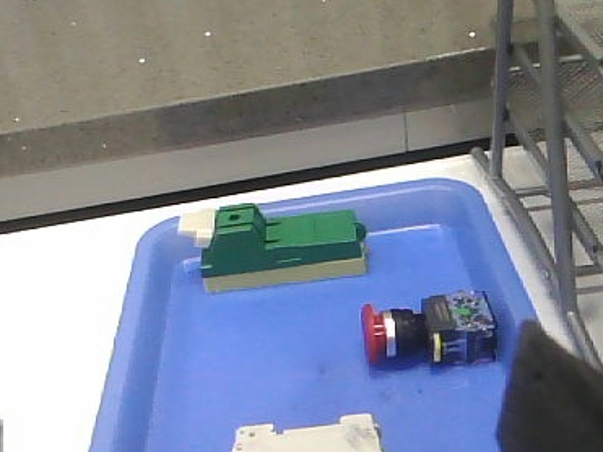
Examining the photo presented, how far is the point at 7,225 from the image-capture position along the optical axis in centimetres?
71.1

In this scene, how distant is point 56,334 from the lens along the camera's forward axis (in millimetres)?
576

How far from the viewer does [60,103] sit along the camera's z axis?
2.270 feet

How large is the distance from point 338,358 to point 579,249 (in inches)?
7.26

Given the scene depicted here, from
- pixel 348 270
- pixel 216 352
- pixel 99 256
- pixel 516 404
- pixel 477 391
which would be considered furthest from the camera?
pixel 99 256

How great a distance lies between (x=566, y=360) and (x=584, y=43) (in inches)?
13.39

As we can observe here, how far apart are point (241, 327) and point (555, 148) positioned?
23.3 centimetres

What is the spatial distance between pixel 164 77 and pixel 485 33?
278mm

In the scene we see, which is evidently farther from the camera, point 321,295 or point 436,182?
point 436,182

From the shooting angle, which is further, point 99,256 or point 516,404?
point 99,256

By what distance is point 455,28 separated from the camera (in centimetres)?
69.0

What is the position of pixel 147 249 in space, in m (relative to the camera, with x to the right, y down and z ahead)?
(-0.117, 0.018, 0.597)

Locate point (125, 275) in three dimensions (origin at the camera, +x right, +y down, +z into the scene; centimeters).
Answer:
(-13.9, 3.9, 62.4)

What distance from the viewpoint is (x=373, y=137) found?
0.69m

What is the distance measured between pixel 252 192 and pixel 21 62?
29.1cm

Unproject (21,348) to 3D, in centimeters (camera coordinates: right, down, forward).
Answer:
(-20.1, 8.8, 56.7)

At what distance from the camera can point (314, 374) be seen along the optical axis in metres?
0.50

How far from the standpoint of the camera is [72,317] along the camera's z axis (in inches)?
23.19

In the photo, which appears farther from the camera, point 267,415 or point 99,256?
point 99,256

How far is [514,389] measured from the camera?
10.9 centimetres

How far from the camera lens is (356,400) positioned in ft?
1.57

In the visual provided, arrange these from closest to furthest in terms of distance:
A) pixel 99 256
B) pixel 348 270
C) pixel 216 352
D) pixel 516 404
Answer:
pixel 516 404 < pixel 216 352 < pixel 348 270 < pixel 99 256

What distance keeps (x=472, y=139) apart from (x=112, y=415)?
39.6cm
